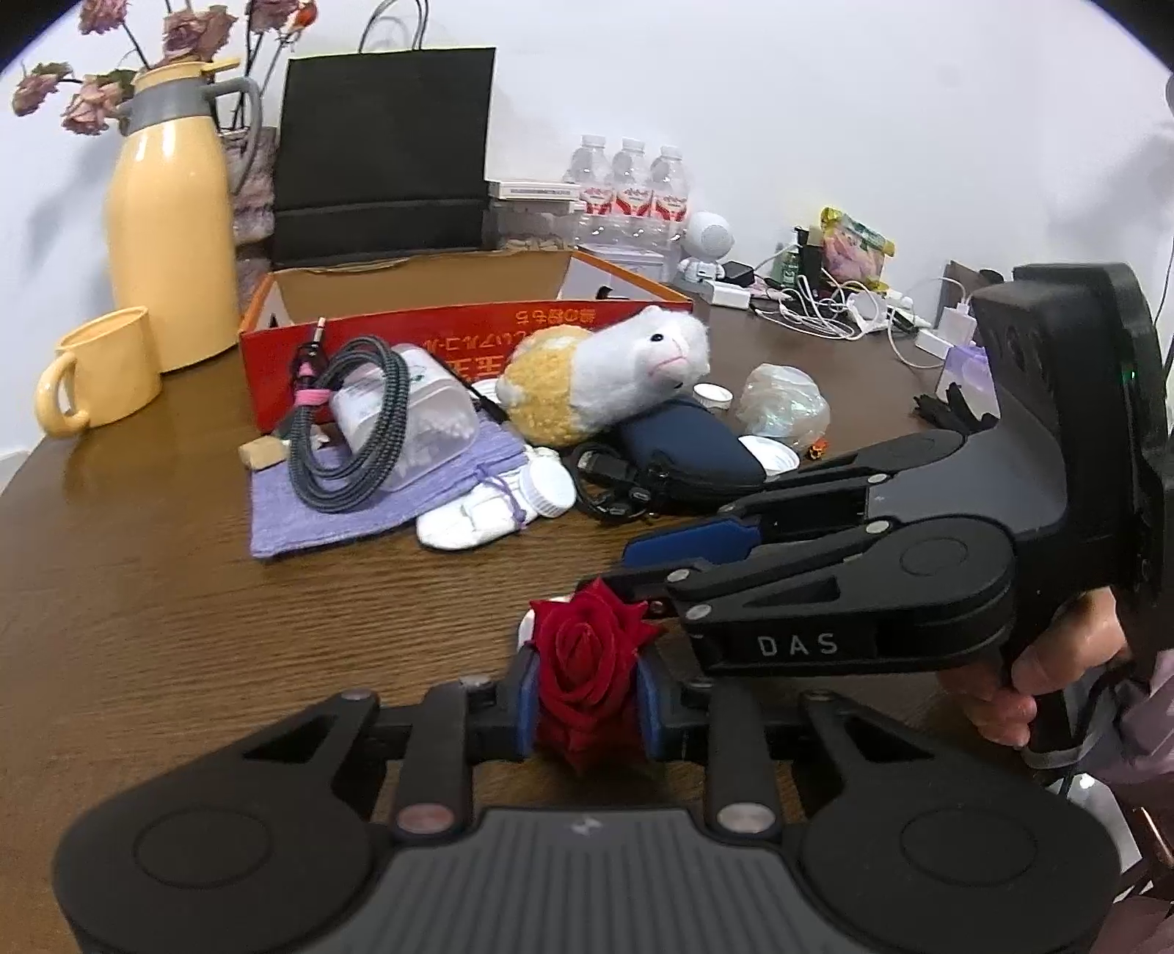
the plush toy length estimate: 0.116 metres
spatial distance the plush toy at 569,382 to the red rose at 588,641: 0.175 metres
